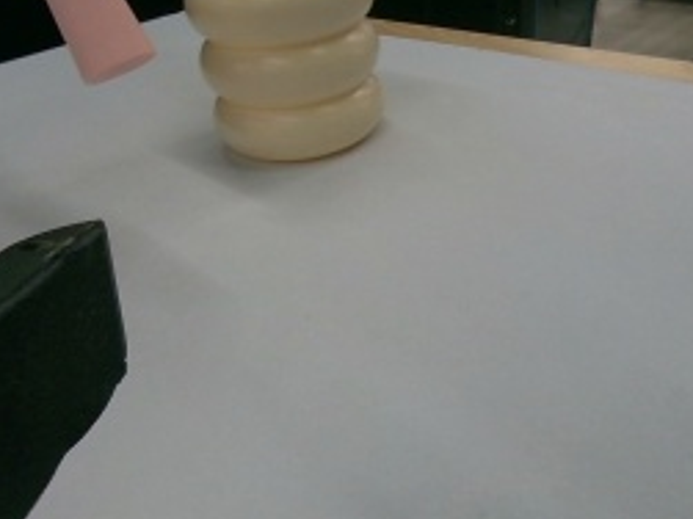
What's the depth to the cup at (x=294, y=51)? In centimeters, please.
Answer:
31.1 cm.
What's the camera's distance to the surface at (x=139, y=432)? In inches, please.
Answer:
Approximately 7.8 in.
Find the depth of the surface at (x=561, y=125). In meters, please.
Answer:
It's about 0.348 m away.
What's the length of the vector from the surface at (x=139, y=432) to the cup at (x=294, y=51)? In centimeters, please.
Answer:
It's about 20.3 cm.
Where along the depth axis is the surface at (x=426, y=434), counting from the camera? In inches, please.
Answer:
Around 7.2 in.
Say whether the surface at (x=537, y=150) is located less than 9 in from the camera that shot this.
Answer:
No
